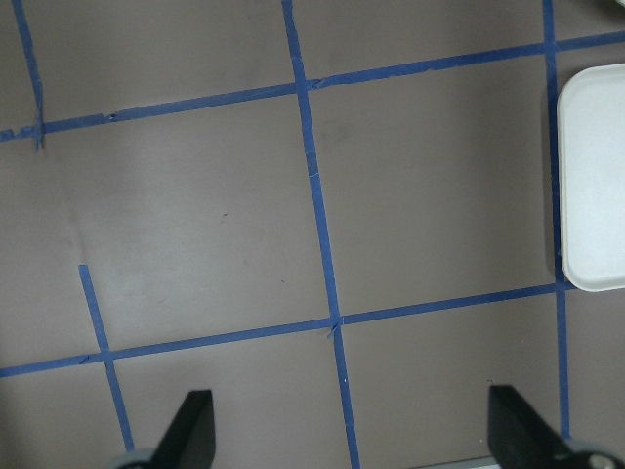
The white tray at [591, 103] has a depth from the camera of 439 mm.
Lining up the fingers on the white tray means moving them 256 mm to the right and 154 mm up.
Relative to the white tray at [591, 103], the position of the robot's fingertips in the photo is lower.
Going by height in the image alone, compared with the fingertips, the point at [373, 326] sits higher.
